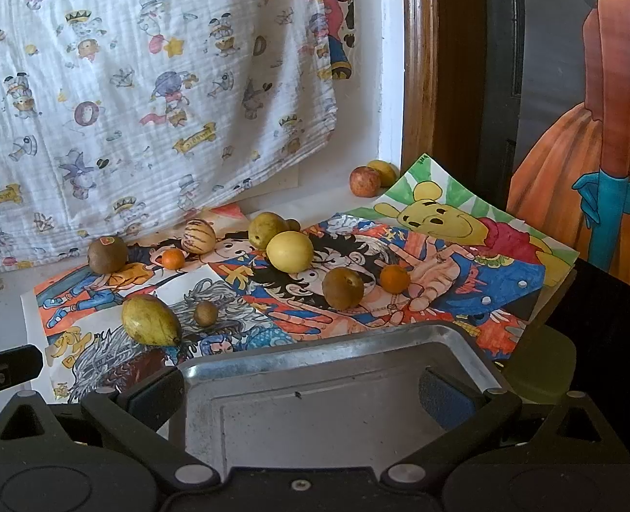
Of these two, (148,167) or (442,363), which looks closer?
(442,363)

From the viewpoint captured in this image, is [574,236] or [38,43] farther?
[574,236]

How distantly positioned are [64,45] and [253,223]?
38.5cm

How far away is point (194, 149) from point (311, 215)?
0.245m

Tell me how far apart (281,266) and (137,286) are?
0.203m

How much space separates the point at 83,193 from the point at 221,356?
32.3 centimetres

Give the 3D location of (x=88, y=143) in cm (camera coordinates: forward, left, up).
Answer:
(41.3, 30.9, 16.1)

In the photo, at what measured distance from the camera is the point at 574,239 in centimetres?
68.5

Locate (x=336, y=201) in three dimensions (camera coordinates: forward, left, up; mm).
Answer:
(710, -42, 108)

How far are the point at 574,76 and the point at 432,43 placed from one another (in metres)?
0.326

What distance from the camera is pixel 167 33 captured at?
0.412 metres

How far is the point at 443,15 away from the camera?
0.570 metres

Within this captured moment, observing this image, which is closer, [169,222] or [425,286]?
[425,286]

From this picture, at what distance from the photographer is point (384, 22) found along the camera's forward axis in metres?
0.653

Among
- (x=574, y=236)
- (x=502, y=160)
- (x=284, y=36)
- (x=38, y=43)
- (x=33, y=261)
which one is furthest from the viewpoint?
(x=502, y=160)

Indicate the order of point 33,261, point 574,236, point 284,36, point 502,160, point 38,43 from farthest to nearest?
1. point 502,160
2. point 574,236
3. point 284,36
4. point 33,261
5. point 38,43

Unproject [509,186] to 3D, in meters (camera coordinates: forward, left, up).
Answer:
(0.791, -0.477, 0.178)

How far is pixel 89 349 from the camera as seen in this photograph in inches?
13.40

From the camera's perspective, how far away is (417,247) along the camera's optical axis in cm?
50.7

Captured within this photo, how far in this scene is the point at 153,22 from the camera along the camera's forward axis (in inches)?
15.46

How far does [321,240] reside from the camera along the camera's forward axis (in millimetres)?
566

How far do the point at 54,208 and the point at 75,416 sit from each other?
1.568 feet

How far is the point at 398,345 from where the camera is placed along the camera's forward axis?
357 millimetres
